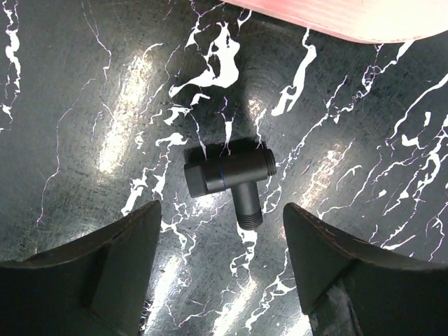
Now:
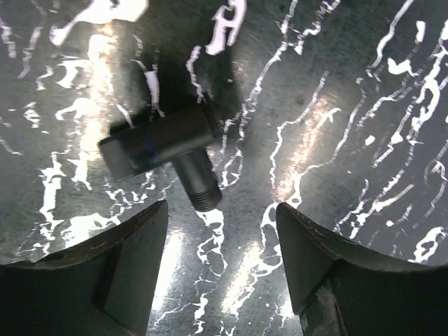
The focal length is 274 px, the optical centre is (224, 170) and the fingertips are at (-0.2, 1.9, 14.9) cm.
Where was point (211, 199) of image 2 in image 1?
[255, 221]
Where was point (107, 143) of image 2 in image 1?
[192, 168]
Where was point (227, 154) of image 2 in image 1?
[270, 188]
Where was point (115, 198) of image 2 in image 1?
[178, 209]
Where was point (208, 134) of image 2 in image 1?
[265, 171]
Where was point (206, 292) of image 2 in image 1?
[229, 302]
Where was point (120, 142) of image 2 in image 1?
[201, 168]
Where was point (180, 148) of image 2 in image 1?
[243, 178]
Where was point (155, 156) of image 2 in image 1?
[224, 182]
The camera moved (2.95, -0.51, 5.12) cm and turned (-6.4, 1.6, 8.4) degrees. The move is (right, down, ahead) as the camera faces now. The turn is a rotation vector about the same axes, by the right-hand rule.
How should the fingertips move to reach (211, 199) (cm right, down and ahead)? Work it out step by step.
Same point in image 1: (255, 221)
Lens distortion: small
Corrected for the turn = (255, 221) rotated by (6.4, -1.6, -8.4) degrees = (252, 185)
Disparity in x = 252 − 211 = 41 px
Pixels from centre = 252 − 224 = 28 px
Depth = (focal length × move right − pixels from centre × move ahead) ÷ disparity = (274 × 2.95 − 28 × 5.12) ÷ 41 = (808.3 − 143.36) ÷ 41 = 664.94 ÷ 41 = 16.2 cm
Right of the camera = (x − centre x) × depth ÷ focal length = (211 − 224) × 16.2 ÷ 274 = -0.8 cm
Down from the camera = (y − centre y) × depth ÷ focal length = (199 − 170) × 16.2 ÷ 274 = 1.7 cm
Offset = (right, down, depth) − fingertips = (-0.8, 1.7, 16.2) − (-0.2, 1.9, 14.9) = (-0.6, -0.2, 1.3) cm
Would the fingertips close on that exact spot? maybe
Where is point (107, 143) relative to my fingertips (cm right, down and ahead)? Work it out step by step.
Same point in image 1: (192, 168)
Lens distortion: small
Corrected for the turn = (192, 168) rotated by (6.4, -1.6, -8.4) degrees = (182, 143)
Disparity in x = 182 − 107 = 75 px
Pixels from centre = 182 − 224 = -42 px
Depth = (focal length × move right − pixels from centre × move ahead) ÷ disparity = (274 × 2.95 − (-42) × 5.12) ÷ 75 = (808.3 − (-215.04)) ÷ 75 = 1023.34 ÷ 75 = 13.6 cm
Right of the camera = (x − centre x) × depth ÷ focal length = (107 − 224) × 13.6 ÷ 274 = -5.8 cm
Down from the camera = (y − centre y) × depth ÷ focal length = (143 − 170) × 13.6 ÷ 274 = -1.3 cm
Offset = (right, down, depth) − fingertips = (-5.8, -1.3, 13.6) − (-0.2, 1.9, 14.9) = (-5.6, -3.2, -1.3) cm
Would the fingertips close on that exact spot? no
